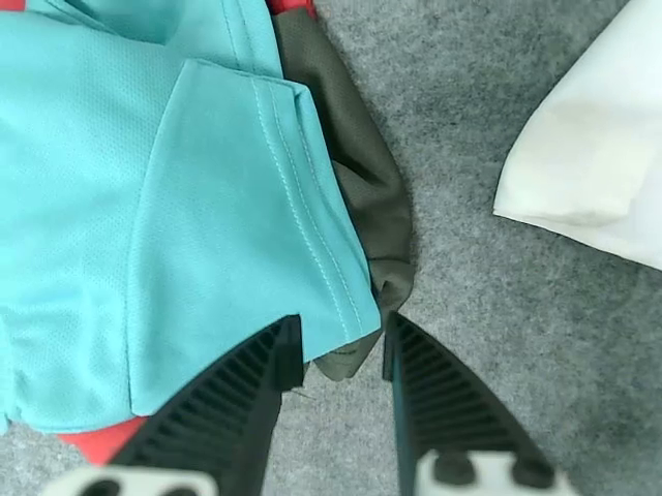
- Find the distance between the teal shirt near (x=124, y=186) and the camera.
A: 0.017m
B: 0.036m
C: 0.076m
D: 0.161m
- D
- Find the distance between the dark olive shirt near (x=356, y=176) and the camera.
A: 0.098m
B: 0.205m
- B
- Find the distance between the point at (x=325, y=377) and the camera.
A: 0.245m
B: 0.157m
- A
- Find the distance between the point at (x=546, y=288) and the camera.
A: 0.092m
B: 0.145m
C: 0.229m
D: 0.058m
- C
